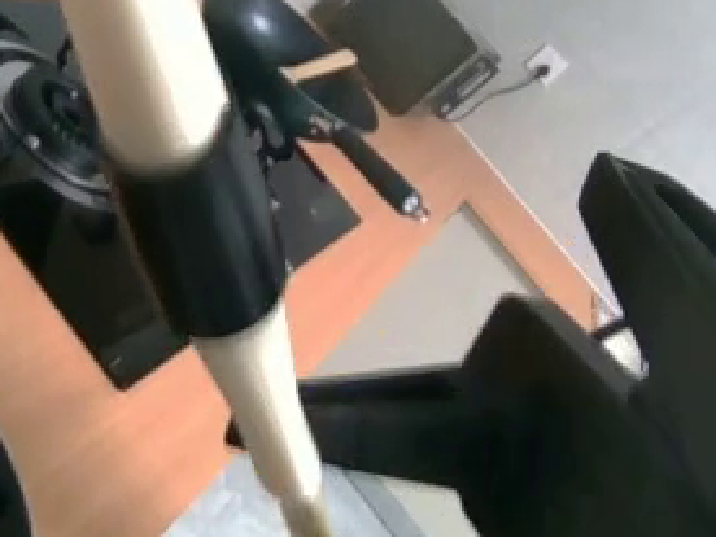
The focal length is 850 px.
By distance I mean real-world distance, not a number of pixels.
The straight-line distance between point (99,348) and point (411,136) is 1.12 m.
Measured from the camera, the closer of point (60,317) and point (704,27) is point (60,317).
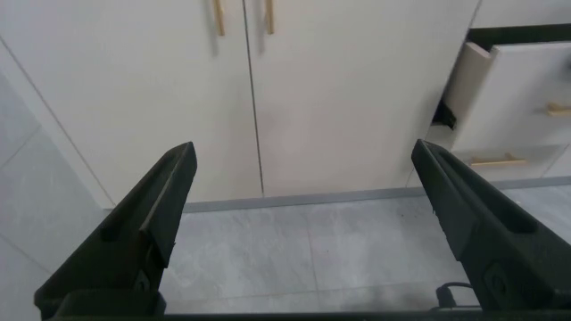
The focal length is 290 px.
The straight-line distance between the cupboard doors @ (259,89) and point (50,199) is 0.51 m.
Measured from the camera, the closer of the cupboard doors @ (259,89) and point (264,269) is the cupboard doors @ (259,89).
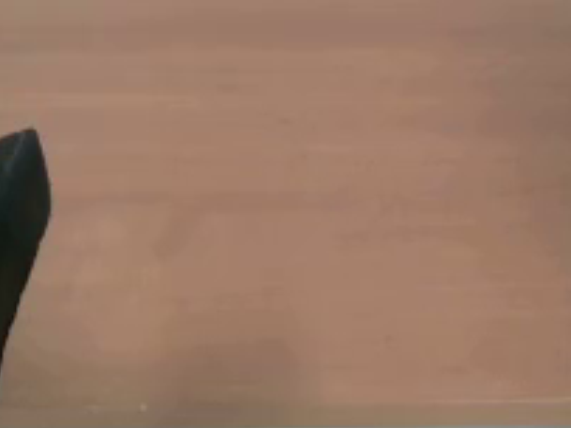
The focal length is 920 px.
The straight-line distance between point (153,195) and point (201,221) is 0.03 m.
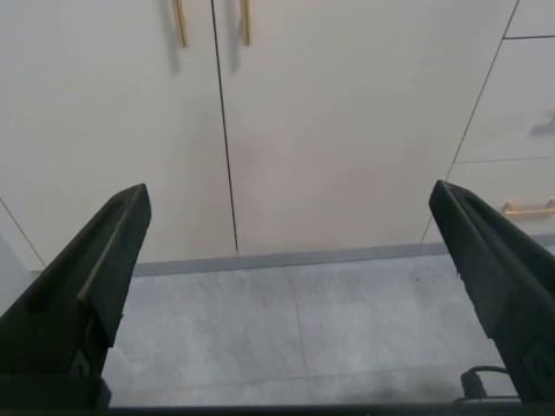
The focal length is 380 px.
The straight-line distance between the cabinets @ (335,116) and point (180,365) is 0.59 m.
